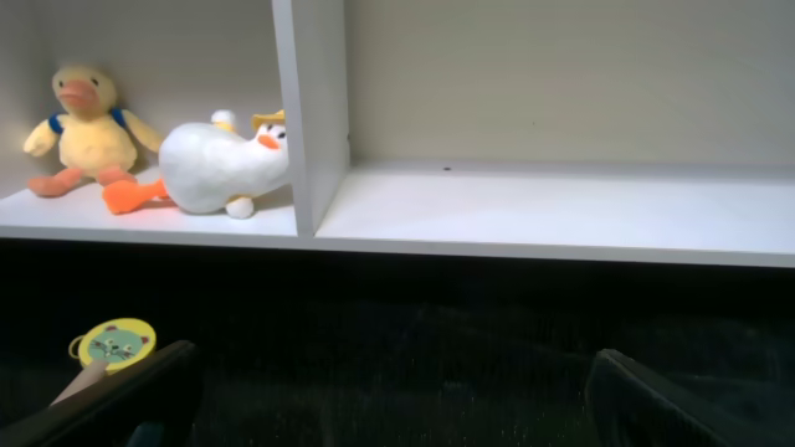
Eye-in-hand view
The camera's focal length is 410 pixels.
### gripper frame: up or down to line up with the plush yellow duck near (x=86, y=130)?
down

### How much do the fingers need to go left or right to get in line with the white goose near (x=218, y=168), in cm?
14.5 left

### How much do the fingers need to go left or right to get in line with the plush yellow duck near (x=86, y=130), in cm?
30.3 left

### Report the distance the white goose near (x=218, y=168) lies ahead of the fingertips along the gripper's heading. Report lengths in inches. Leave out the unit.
9.0

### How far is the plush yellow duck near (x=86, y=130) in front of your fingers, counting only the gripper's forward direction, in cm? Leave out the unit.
30.6

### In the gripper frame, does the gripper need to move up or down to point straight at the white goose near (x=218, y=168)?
down

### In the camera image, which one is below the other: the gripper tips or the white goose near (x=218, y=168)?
the gripper tips

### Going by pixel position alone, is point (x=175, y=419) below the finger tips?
yes

